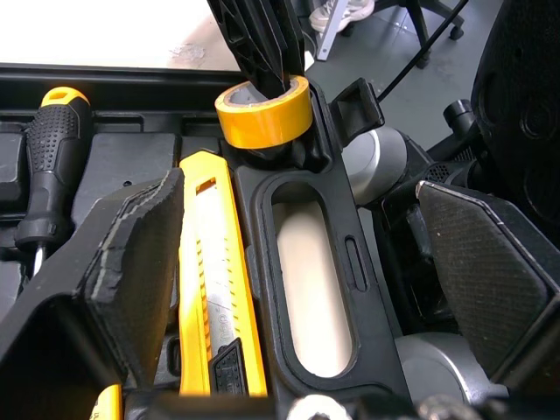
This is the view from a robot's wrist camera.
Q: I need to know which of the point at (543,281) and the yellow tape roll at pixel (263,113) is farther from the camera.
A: The yellow tape roll at pixel (263,113), it's more distant.
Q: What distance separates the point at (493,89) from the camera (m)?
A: The camera is 0.245 meters from the point at (493,89).
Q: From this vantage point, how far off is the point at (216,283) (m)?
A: The point at (216,283) sits about 0.150 meters away.
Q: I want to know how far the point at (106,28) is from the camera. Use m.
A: I'd estimate 0.257 meters.
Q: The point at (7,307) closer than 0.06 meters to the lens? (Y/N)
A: N
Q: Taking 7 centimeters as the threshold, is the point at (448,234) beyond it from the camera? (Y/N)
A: Y
